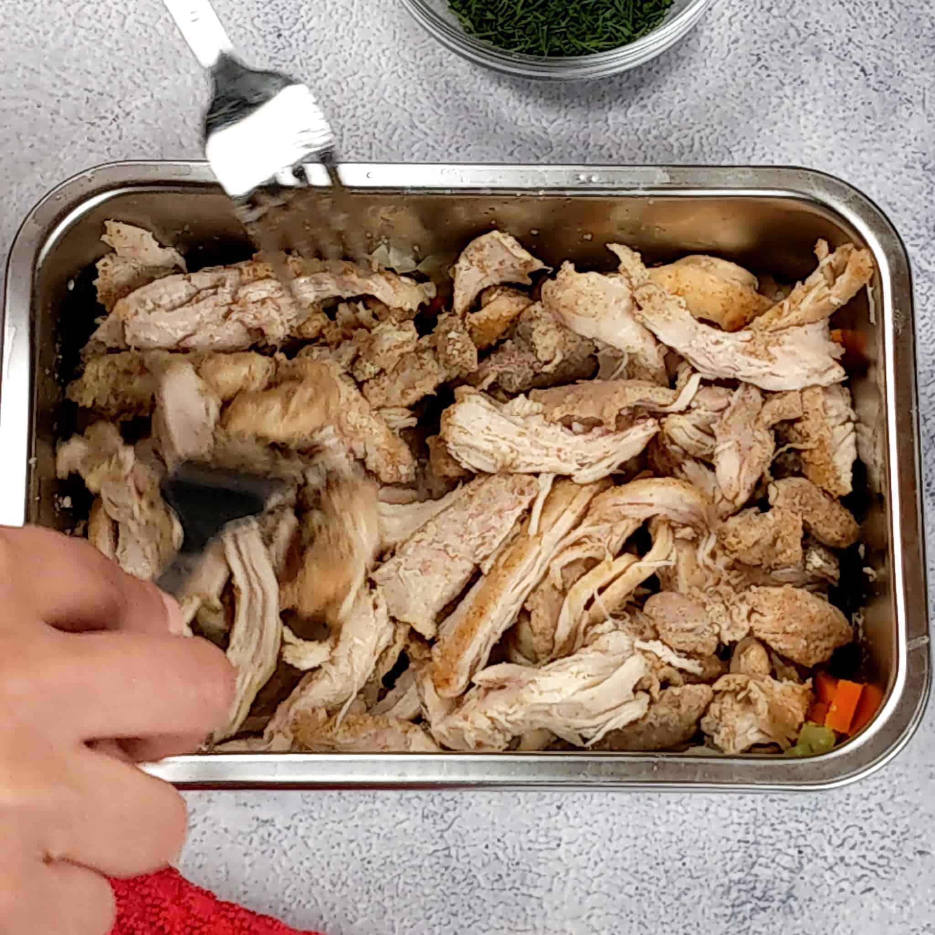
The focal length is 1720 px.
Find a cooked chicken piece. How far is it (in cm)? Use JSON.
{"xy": [240, 305], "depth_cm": 46.5}
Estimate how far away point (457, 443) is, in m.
0.461
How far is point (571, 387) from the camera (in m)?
0.470
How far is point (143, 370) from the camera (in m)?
0.462
